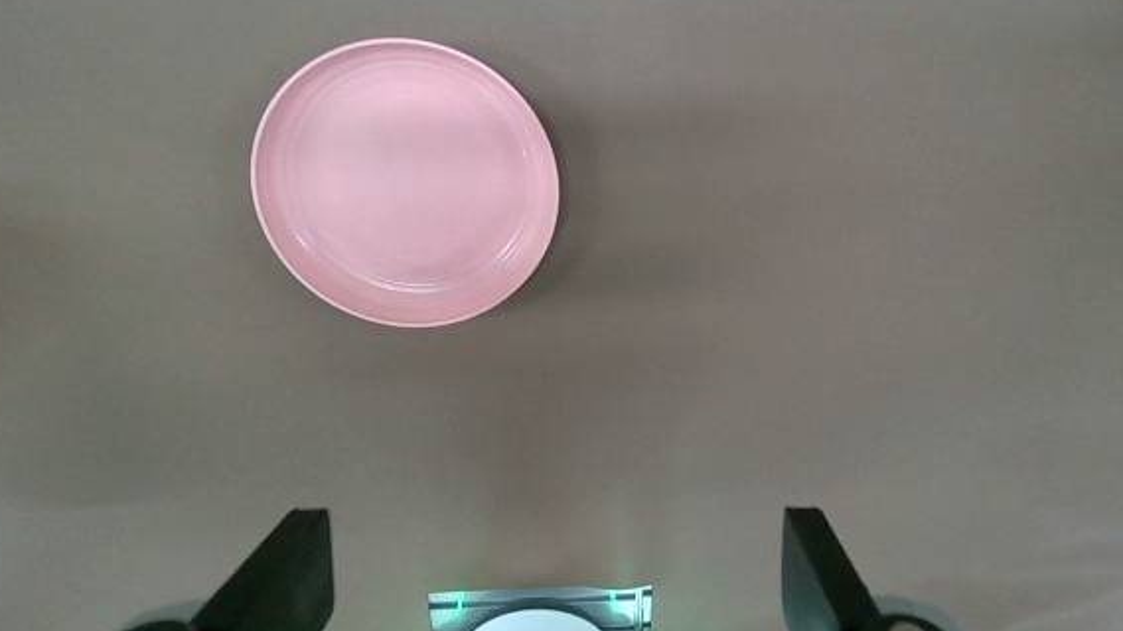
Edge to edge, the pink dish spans 197mm.
